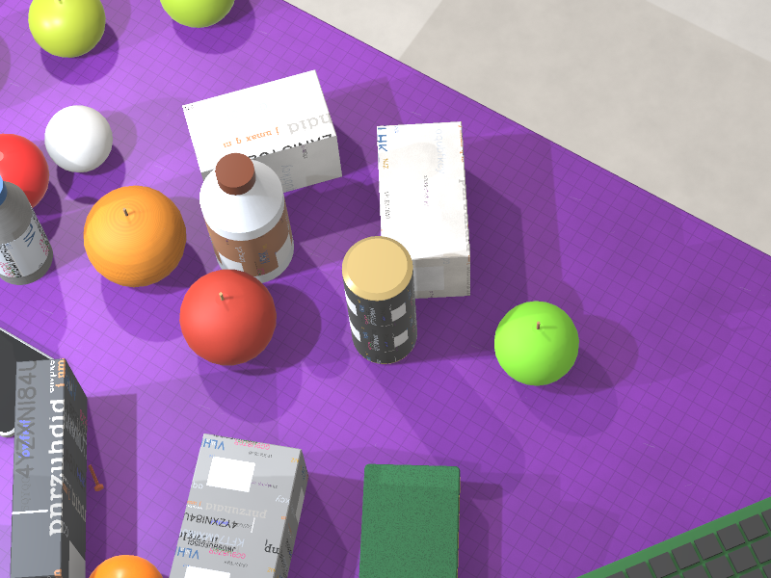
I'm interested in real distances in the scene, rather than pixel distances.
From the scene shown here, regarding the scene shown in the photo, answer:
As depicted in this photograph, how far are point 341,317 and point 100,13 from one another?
1.142 feet

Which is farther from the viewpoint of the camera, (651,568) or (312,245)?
(312,245)

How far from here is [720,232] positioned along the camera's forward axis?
1420 millimetres

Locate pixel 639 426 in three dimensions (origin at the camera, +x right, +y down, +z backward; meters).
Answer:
(0.201, 0.108, -1.353)

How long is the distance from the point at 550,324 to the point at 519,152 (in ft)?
0.641

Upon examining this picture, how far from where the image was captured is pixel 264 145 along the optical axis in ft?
4.561

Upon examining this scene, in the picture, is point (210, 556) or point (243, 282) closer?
point (210, 556)

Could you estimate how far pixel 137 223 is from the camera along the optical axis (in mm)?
1362

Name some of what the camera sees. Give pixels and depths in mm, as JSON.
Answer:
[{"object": "ball", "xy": [78, 139], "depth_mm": 1423}, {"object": "bottle", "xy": [247, 217], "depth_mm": 1326}]

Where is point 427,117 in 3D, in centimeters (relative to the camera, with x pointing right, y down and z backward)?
(3.6, -14.8, -147.8)

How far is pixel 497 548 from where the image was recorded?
4.322 feet

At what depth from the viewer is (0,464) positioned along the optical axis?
4.471 ft

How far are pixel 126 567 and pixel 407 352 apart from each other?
0.282m

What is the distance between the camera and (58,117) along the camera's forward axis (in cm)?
143.3

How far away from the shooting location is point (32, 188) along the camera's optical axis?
141.5 centimetres

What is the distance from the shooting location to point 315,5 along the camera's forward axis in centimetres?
235.9

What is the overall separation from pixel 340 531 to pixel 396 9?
46.16 inches
